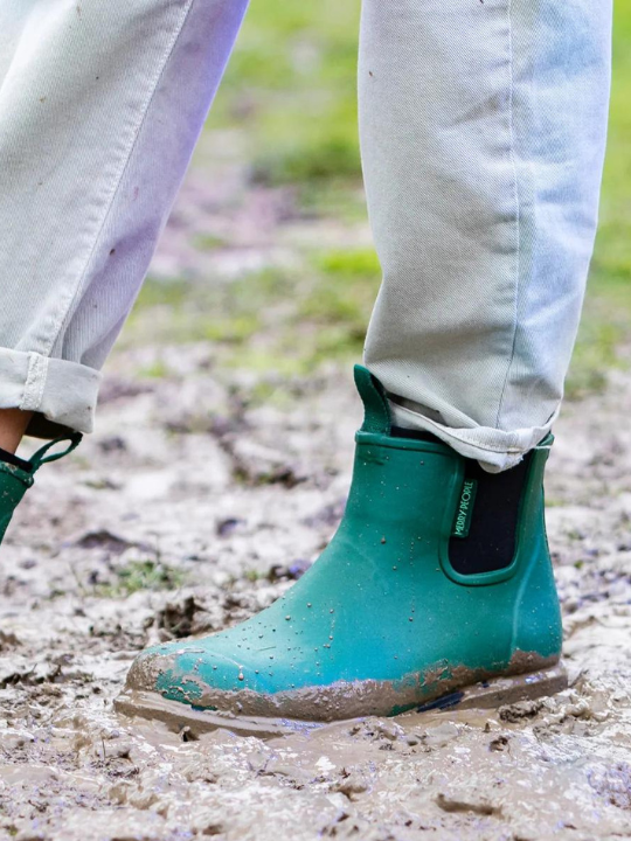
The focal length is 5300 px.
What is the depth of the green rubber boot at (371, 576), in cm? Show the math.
Edges: (125, 680), (564, 677)
True span ~ 27.4 cm
Span in pixels = sqrt((564 - 125)**2 + (680 - 677)**2) = 439 px
Depth = focal length * true span / span in pixels = 5300 * 27.4 / 439 = 330.8 cm
